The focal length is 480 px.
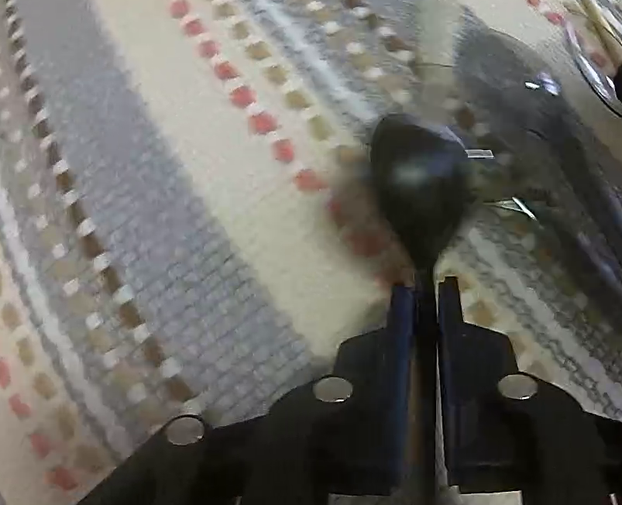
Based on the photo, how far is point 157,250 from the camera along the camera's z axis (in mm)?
144

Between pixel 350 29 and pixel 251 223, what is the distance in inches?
3.21

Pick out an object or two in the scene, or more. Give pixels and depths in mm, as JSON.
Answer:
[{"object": "black spoon", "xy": [420, 174], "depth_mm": 128}]

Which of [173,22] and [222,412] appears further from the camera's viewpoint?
[173,22]

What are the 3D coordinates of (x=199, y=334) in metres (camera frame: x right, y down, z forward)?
(-0.033, 0.024, 0.137)

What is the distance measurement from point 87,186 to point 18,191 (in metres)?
0.03

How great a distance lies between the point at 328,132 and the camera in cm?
15.2

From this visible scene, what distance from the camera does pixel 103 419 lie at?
0.431 feet

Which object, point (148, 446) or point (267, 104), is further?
point (267, 104)

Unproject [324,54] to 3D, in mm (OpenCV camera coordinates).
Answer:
(3, -70, 160)

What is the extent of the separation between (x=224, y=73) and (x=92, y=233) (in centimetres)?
7.1

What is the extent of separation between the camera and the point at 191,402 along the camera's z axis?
132 millimetres

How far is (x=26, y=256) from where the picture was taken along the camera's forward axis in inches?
5.68

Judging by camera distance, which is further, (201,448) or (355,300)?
(355,300)

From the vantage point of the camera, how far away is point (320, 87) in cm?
15.6

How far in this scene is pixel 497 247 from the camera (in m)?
0.14

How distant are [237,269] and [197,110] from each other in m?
0.06

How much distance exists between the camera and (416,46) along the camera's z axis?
0.16m
